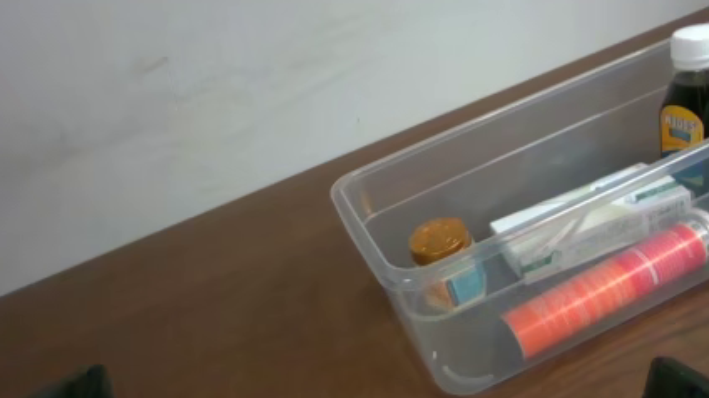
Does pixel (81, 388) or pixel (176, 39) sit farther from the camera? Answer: Pixel (176, 39)
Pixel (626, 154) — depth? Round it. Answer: 0.40 m
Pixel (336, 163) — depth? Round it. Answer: 0.64 m
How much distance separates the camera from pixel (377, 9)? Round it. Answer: 0.60 m
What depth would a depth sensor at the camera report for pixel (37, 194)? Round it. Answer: 0.59 m
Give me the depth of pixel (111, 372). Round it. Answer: 0.43 m
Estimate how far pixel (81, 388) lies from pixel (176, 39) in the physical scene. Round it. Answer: 0.53 m
